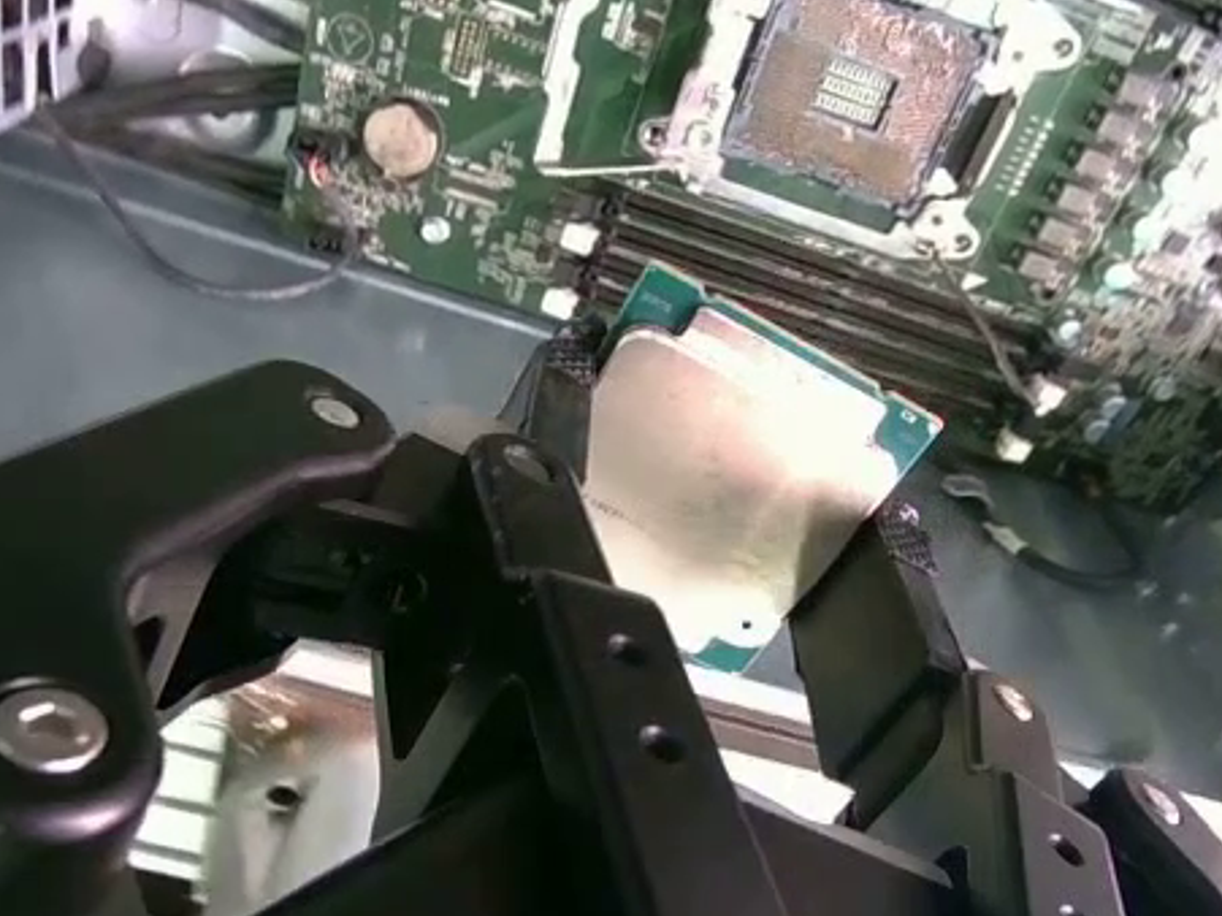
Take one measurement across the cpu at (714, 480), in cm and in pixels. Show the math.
Actual span ≈ 4.0 cm
Edge pixels: (591, 407), (838, 554)
Apparent span = √((838 − 591)² + (554 − 407)²) = 287 px
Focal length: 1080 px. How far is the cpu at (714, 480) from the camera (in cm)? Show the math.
Depth = focal length × actual span / apparent span = 1080 × 4.0 / 287 = 15.1 cm
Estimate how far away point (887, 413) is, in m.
0.148
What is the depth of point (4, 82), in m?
0.263
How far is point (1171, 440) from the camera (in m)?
0.346
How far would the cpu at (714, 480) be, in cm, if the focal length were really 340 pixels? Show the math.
Depth = focal length × actual span / apparent span = 340 × 4.0 / 287 = 4.7 cm
